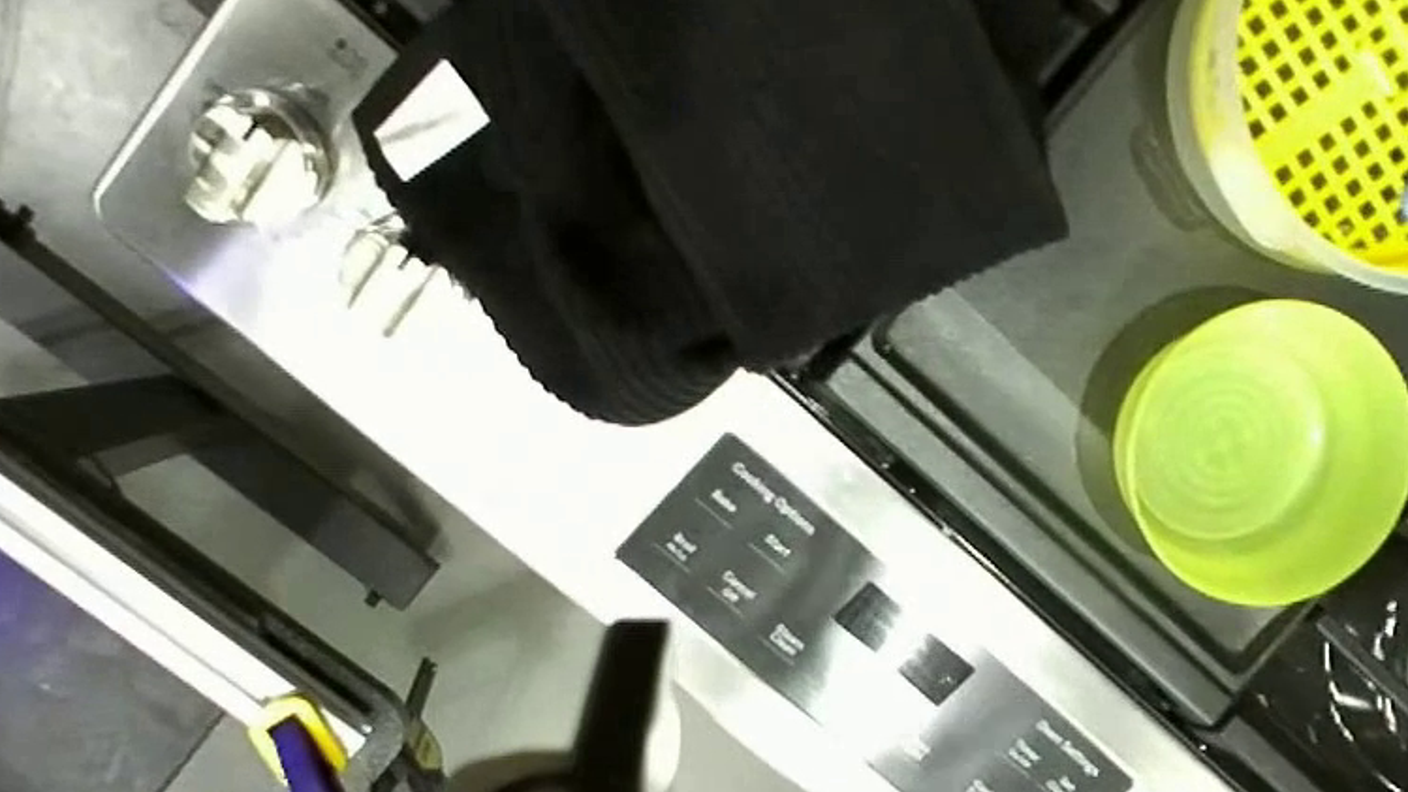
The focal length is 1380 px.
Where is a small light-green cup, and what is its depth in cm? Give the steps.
Location: (1266, 454)
Edges: (1141, 534), (1401, 372)
Apparent size = √((1401 - 1141)² + (534 - 372)²) = 306 px
True size ≈ 12.2 cm
Distance = focal length · true size / apparent size = 1380 · 12.2 / 306 = 55.0 cm
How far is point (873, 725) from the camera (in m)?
0.621
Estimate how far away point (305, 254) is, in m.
0.551
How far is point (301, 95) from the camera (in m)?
0.540
